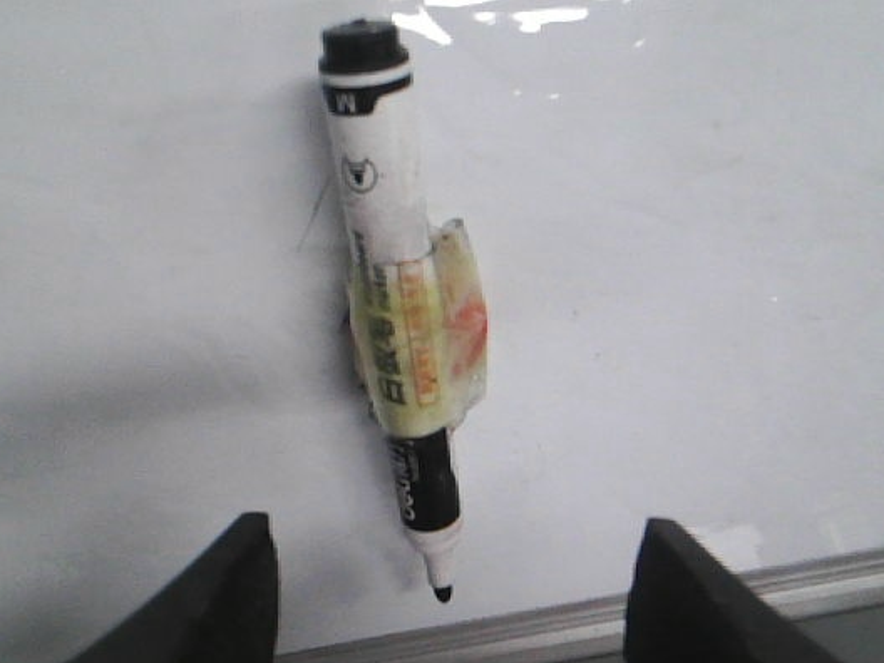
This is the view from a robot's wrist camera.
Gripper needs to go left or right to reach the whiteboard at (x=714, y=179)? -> right
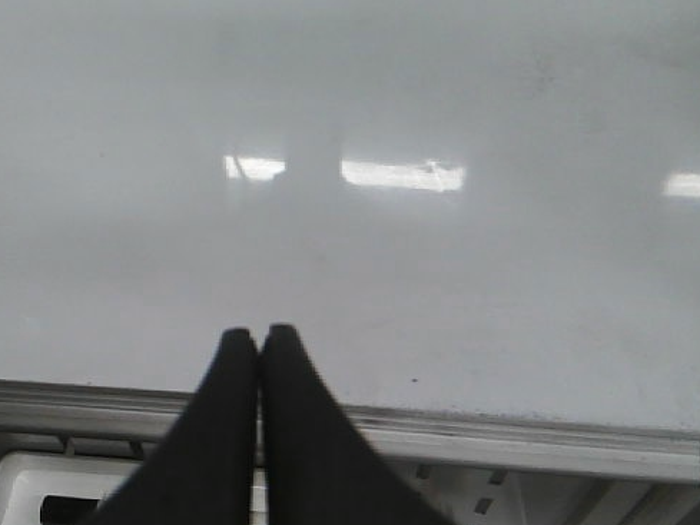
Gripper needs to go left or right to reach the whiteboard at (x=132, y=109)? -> left
